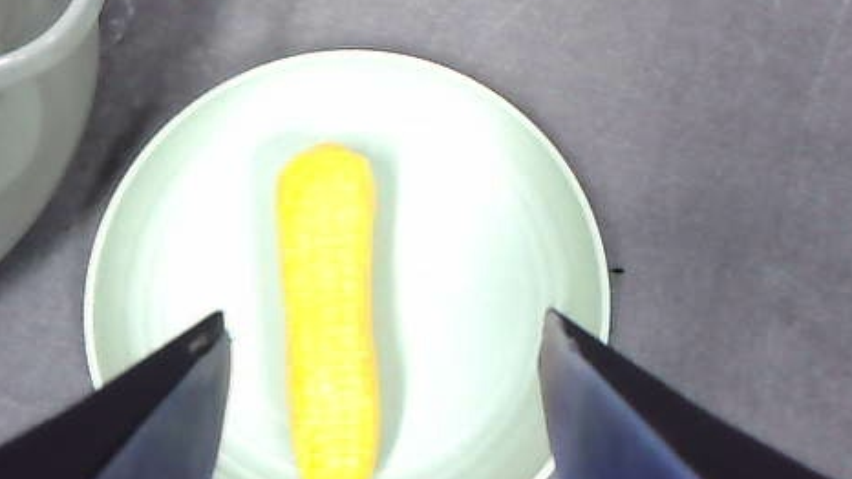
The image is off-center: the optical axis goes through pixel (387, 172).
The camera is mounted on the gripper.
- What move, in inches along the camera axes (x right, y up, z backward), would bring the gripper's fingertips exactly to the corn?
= (-0.8, -1.1, -6.5)
